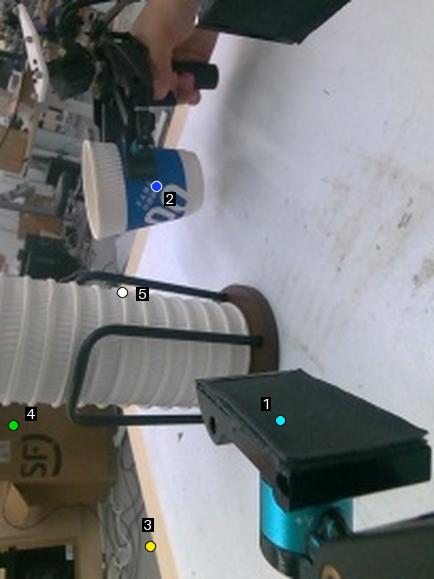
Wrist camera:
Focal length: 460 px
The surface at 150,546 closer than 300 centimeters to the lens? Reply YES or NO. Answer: YES.
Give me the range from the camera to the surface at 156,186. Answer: Roughly 37.3 centimeters from the viewpoint.
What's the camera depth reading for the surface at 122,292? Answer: About 30.6 centimeters from the camera.
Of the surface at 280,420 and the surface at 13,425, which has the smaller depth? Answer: Pretty sure it's the surface at 280,420.
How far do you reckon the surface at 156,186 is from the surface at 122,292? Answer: The distance is about 11.0 centimeters.
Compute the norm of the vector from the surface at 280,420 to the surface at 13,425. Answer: Straight line: 269.4 centimeters.
